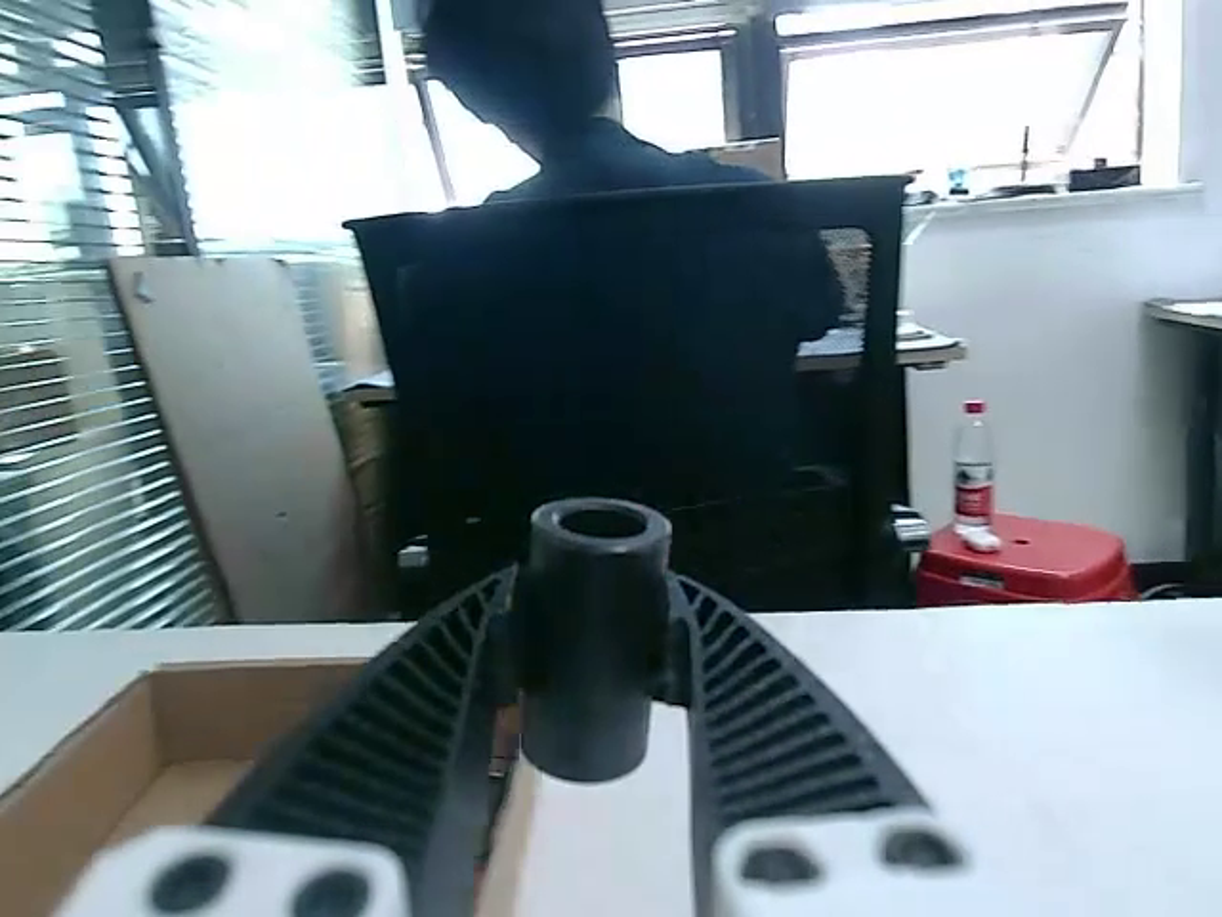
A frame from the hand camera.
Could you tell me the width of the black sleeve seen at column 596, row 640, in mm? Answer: 22 mm
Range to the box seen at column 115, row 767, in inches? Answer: 12 in
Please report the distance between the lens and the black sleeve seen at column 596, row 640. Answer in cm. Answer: 12 cm
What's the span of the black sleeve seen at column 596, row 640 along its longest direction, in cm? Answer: 4 cm
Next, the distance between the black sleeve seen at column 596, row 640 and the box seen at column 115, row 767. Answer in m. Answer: 0.26 m
